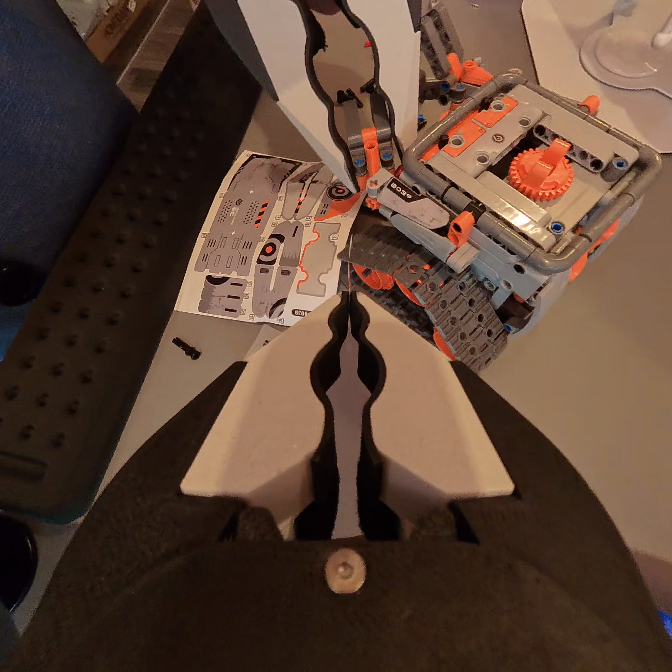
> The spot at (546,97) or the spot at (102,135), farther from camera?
That would be the spot at (102,135).
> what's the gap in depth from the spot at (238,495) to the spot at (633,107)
Around 9.5 in deeper.
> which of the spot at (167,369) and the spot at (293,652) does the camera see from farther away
The spot at (167,369) sits farther back.
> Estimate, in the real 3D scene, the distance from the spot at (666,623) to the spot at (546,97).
My estimate is 10.0 in.
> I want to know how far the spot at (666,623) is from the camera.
It's 6.0 in away.
